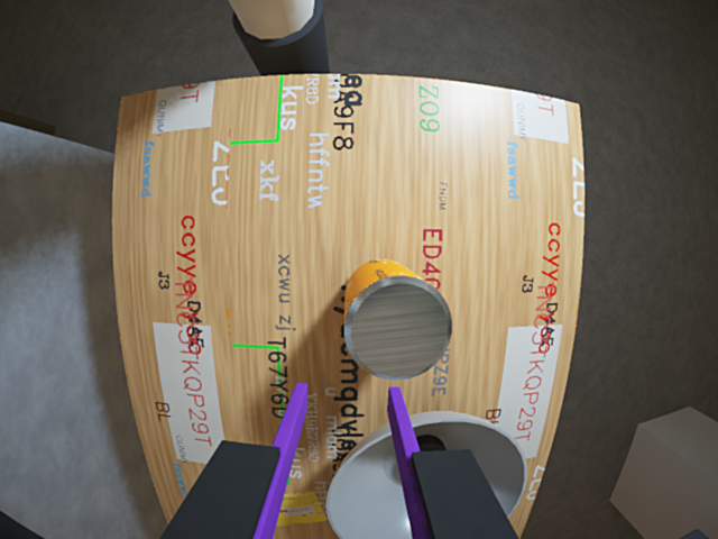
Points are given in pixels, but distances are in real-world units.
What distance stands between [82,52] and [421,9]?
132.7 centimetres

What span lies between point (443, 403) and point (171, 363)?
288mm

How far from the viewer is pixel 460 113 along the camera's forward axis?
0.31m

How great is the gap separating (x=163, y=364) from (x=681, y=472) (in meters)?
1.76

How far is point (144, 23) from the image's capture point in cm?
93.6

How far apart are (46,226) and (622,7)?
6.858 ft

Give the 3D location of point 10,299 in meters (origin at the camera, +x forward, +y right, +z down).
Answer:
(0.328, -0.490, 0.042)

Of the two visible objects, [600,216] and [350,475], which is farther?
[600,216]

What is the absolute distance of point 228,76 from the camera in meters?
0.98

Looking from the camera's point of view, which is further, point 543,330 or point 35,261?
point 35,261

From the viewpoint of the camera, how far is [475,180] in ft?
1.04

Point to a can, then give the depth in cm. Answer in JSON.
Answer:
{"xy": [394, 321], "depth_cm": 20.5}

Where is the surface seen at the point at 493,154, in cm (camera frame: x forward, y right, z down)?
(31.5, 13.0, -11.1)

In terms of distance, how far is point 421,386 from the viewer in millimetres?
339

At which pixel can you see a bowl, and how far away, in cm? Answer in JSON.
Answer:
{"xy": [378, 484], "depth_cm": 34.4}

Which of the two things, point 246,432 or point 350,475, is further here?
point 246,432

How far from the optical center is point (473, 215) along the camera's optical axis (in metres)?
0.32

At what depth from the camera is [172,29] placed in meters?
0.95

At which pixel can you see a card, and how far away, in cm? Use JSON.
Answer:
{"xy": [300, 509], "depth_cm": 35.3}

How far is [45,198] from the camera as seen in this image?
0.40 m
